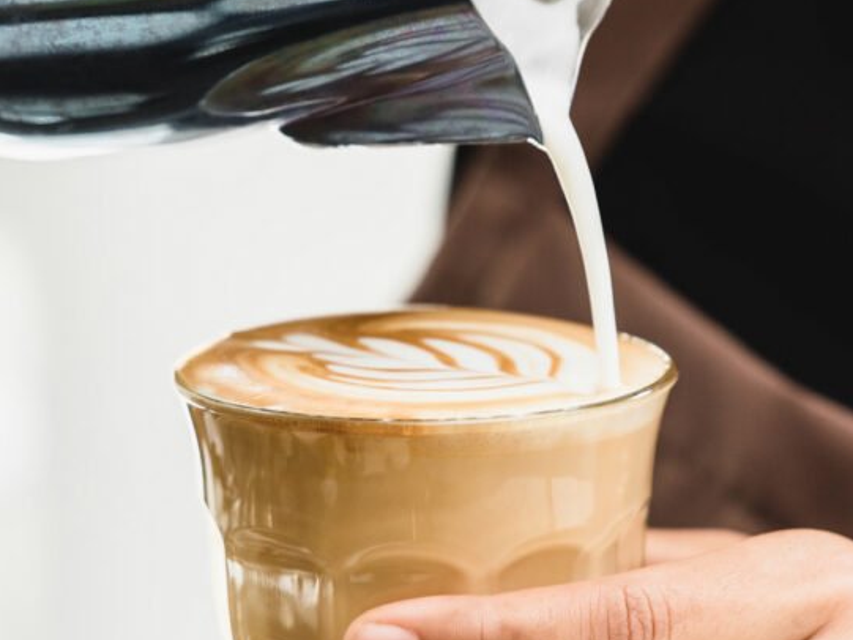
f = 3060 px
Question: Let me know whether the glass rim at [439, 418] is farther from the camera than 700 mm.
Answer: nope

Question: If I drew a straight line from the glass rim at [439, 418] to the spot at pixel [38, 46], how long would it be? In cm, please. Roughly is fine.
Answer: 9 cm

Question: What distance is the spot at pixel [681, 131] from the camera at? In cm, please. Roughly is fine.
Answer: 73 cm

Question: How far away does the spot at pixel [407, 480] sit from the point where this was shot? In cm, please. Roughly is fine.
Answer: 53 cm

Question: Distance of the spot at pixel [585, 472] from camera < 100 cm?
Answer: yep

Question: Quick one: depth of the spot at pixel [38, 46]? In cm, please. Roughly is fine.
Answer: 51 cm

